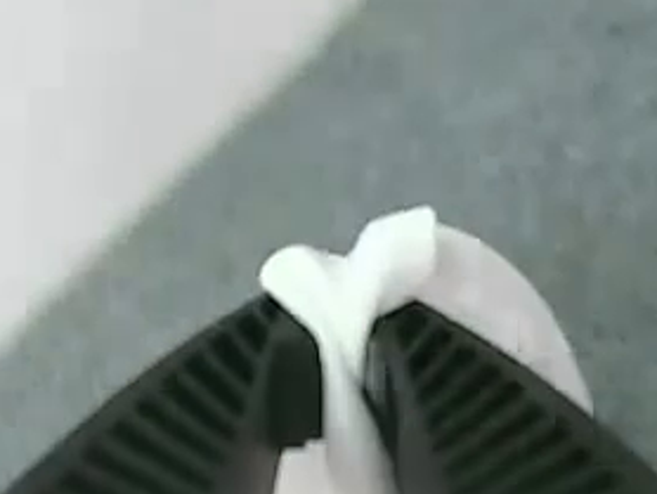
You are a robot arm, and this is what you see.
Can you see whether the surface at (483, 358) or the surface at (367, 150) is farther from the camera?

the surface at (367, 150)

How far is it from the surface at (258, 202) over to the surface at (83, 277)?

94mm

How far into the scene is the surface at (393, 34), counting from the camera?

554mm

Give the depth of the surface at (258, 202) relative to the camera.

522mm

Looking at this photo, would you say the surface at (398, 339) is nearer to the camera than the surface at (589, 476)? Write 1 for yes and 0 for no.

0

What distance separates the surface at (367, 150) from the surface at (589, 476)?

422mm

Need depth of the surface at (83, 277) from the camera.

538mm

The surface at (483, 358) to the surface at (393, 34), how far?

452mm

